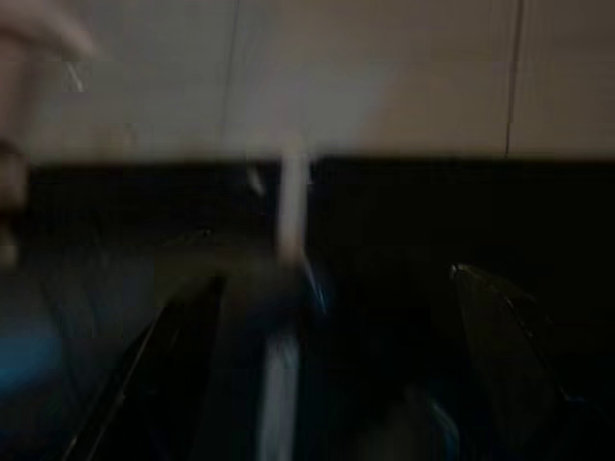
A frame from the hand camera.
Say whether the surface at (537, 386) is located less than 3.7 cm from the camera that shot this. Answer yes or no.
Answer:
no
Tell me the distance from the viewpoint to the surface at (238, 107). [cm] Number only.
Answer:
92.8
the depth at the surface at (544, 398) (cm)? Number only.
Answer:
6.9
